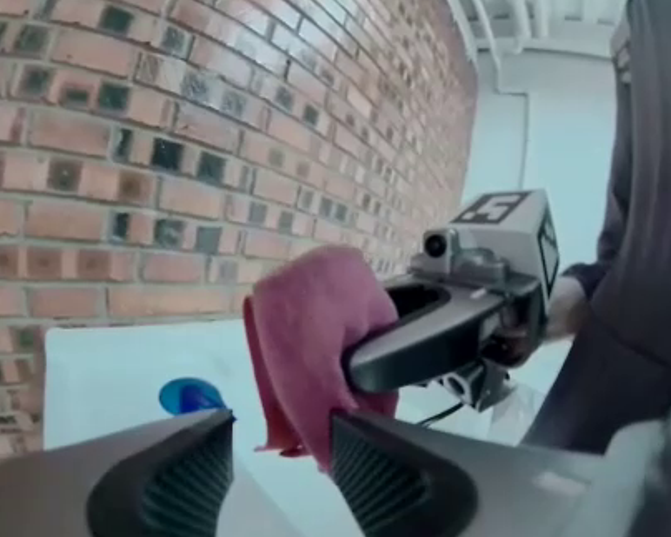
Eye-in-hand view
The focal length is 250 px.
Query: The spot at pixel 160,356 or the cloth at pixel 313,336: which one is farther away from the camera? Answer in a sentence.
Result: The spot at pixel 160,356 is the more distant one.
Query: How far from the camera would you say the spot at pixel 135,268 is? Give it in meters. Tell me briefly.
Result: Looks like 0.312 m.
Query: Checking: how far is the spot at pixel 354,386 from my camera right now? Give it in meters. Answer in a sentence.
Result: The spot at pixel 354,386 sits about 0.110 m away.
Query: If I'm looking through this camera, how far away is the spot at pixel 254,130? Give it in meters. Answer in a sentence.
Result: That's 0.421 m.
Query: So how far away from us is the spot at pixel 293,218 in this picture? Give it in meters. Tell me briefly.
Result: 0.556 m.
